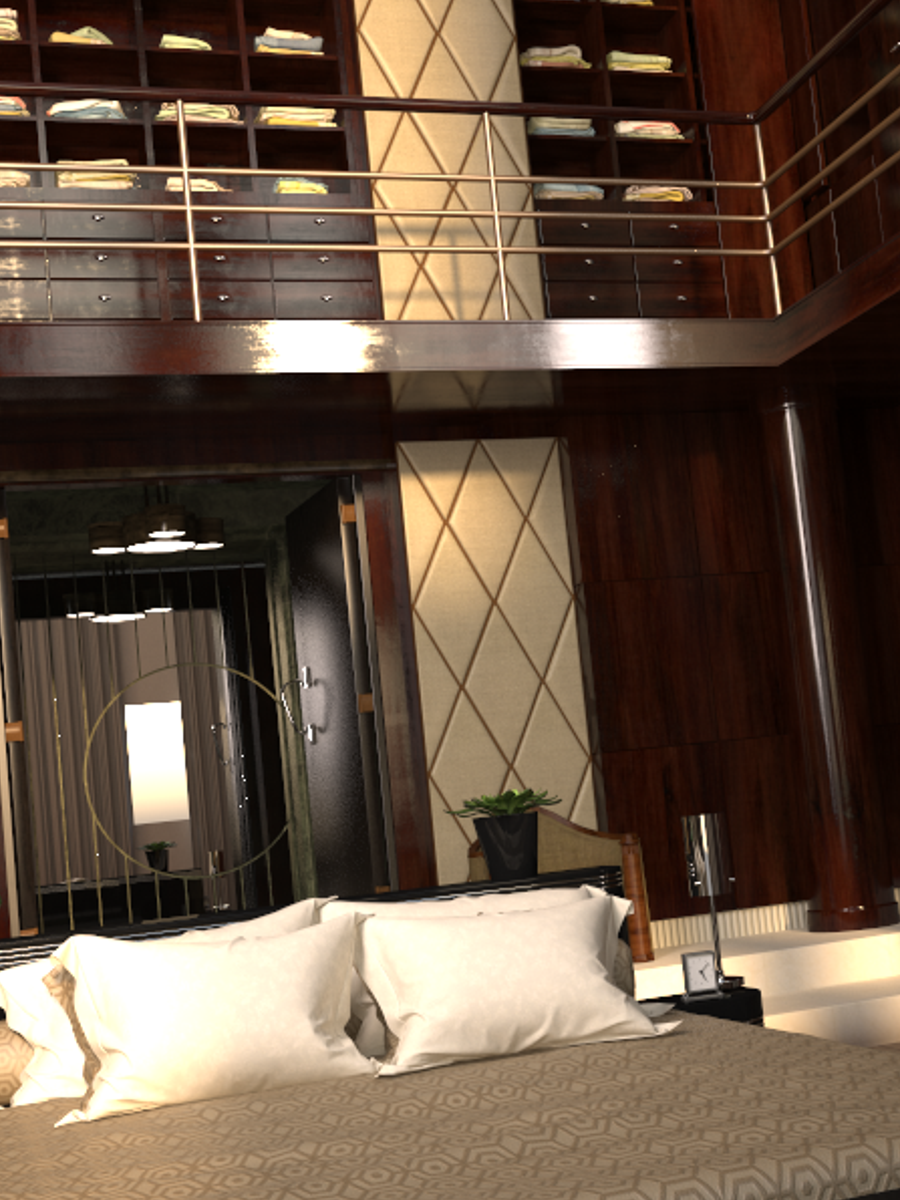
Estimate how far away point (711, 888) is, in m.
3.967
